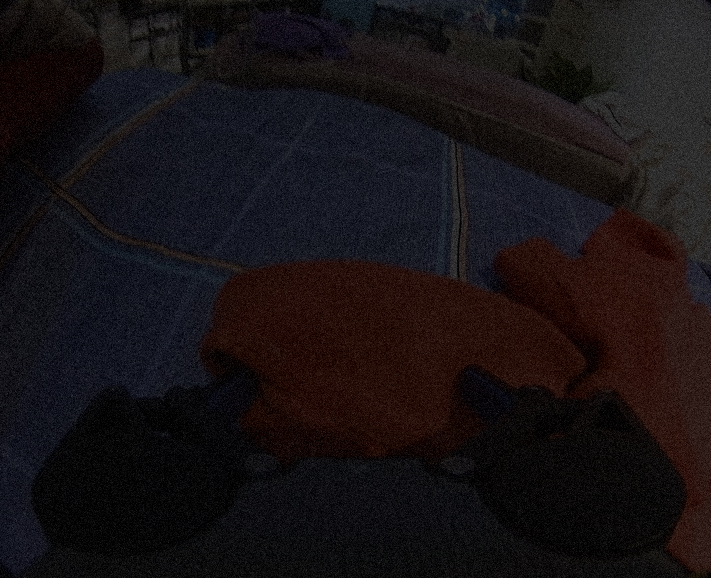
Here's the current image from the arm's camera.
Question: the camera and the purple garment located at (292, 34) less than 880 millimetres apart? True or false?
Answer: true

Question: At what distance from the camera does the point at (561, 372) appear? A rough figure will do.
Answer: 154 millimetres

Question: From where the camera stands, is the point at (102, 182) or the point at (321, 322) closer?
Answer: the point at (321, 322)

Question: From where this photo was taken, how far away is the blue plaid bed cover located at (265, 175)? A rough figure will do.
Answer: 261 millimetres

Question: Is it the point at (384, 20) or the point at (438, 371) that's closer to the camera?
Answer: the point at (438, 371)

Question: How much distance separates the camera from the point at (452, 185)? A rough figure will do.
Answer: 295 millimetres

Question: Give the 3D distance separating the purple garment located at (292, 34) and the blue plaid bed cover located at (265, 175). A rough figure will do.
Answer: 613 millimetres

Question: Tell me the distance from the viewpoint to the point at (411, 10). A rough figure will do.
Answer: 3117 millimetres

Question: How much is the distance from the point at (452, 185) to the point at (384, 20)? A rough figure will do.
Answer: 4325 millimetres

